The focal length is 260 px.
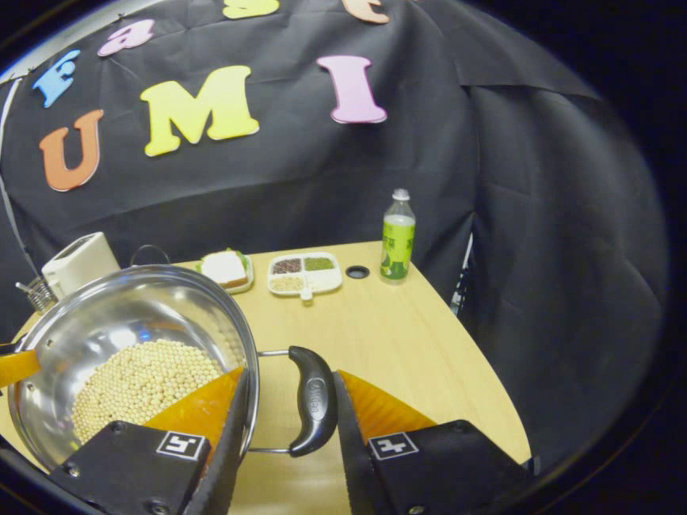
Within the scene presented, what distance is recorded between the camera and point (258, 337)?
40.0cm

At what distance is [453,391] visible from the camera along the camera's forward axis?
0.296 m

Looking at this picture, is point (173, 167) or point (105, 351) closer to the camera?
point (105, 351)

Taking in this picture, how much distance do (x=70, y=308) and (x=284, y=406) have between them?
30.1 centimetres

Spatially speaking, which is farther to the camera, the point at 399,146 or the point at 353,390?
the point at 399,146

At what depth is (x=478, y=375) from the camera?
31.5cm

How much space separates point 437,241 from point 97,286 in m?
0.958

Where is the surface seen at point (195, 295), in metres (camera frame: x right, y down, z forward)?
(-0.128, 0.038, 0.193)

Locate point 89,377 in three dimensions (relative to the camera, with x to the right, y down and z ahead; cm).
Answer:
(-26.2, 14.6, 13.7)

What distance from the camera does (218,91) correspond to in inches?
22.11

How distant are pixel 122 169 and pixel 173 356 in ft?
2.561

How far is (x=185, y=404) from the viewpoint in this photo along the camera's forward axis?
7.8 centimetres

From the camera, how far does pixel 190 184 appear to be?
66.3 cm

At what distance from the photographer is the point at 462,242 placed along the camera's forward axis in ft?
2.991

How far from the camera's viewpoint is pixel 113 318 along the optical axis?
18.2cm

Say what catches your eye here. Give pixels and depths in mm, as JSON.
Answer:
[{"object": "wooden table", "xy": [411, 348], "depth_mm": 378}, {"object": "pot", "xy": [118, 315], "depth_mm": 185}, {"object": "green bottle", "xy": [398, 238], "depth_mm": 482}]

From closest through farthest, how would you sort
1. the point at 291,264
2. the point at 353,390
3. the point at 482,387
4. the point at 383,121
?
the point at 353,390, the point at 482,387, the point at 291,264, the point at 383,121

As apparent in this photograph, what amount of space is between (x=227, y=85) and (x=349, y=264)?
0.722 metres
